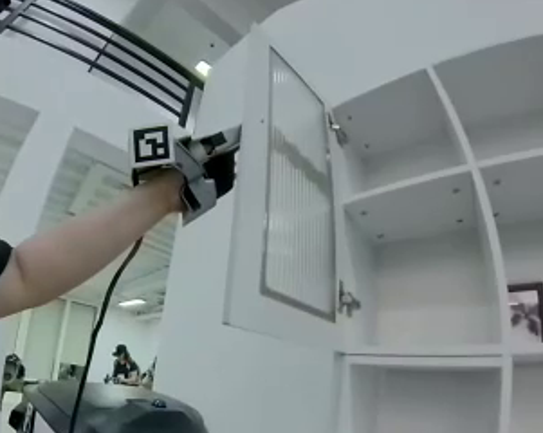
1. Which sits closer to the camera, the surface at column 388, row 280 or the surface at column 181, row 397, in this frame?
the surface at column 388, row 280
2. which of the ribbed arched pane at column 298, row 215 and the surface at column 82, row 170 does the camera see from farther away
the surface at column 82, row 170
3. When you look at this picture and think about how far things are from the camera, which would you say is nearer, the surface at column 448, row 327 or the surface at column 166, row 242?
the surface at column 448, row 327
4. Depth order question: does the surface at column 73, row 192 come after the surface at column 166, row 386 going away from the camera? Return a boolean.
true
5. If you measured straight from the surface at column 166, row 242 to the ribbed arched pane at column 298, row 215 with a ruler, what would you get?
2994 mm
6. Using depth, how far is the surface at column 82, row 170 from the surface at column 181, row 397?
1969 mm
